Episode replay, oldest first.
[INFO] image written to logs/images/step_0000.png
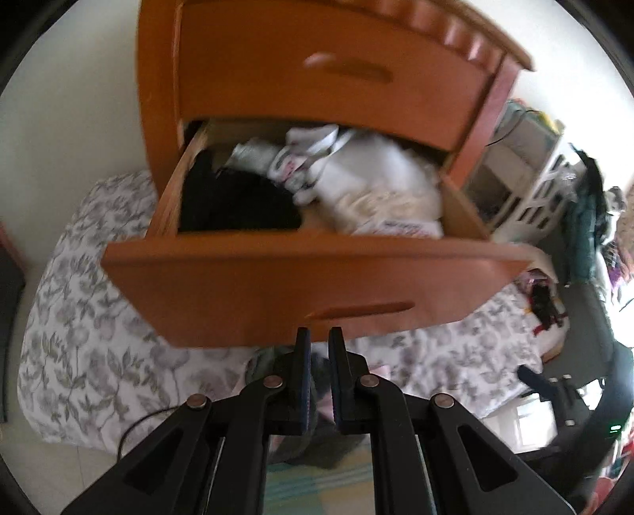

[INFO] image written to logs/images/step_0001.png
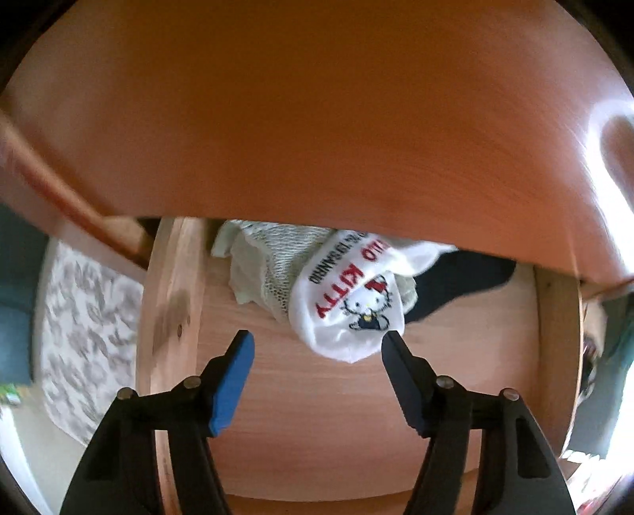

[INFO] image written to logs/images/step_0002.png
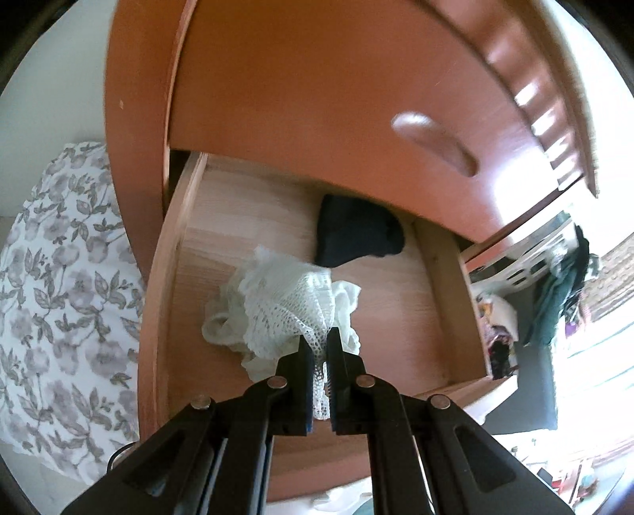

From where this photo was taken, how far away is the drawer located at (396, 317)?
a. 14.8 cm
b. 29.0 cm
b
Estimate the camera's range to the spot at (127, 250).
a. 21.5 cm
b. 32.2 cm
b
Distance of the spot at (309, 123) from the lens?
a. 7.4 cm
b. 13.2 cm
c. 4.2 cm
b
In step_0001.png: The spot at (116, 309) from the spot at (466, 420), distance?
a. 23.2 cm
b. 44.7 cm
b
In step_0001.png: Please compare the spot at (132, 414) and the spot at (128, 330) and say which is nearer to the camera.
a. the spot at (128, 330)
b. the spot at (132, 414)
b
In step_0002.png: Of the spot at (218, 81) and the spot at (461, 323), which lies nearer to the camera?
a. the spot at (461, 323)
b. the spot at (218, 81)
b
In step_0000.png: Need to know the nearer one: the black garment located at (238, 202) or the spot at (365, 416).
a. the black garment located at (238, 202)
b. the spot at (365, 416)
b
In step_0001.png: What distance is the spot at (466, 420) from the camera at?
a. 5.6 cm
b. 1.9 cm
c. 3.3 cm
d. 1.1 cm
a
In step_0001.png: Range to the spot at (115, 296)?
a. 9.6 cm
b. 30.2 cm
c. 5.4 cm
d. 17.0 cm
b
